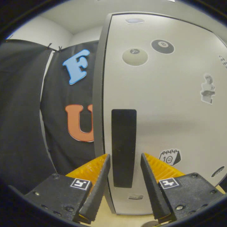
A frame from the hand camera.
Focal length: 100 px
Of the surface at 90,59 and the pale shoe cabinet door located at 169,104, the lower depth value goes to the pale shoe cabinet door located at 169,104.
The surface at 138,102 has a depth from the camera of 14.6 cm.
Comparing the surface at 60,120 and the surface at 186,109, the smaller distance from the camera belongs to the surface at 186,109.
